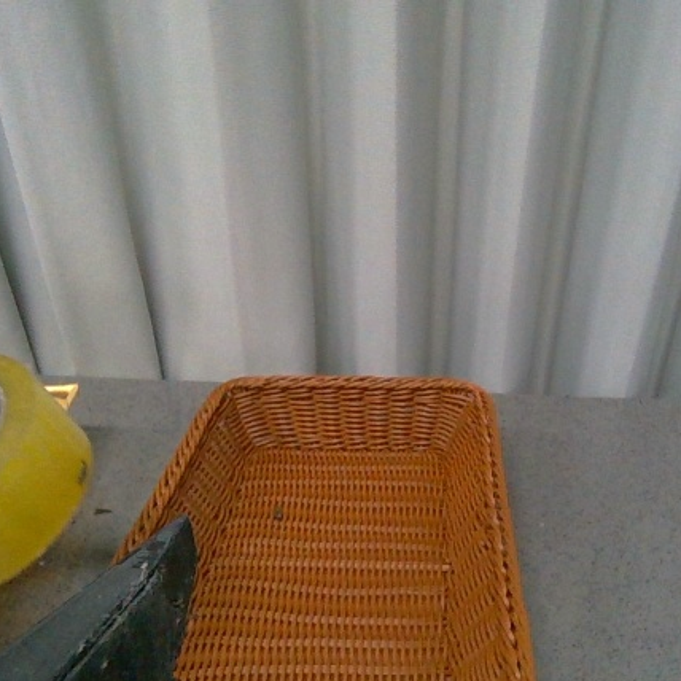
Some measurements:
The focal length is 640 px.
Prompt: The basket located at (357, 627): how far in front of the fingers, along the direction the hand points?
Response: 19.7 cm

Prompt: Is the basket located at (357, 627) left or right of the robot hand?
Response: Left

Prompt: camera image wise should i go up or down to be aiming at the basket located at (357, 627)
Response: Down

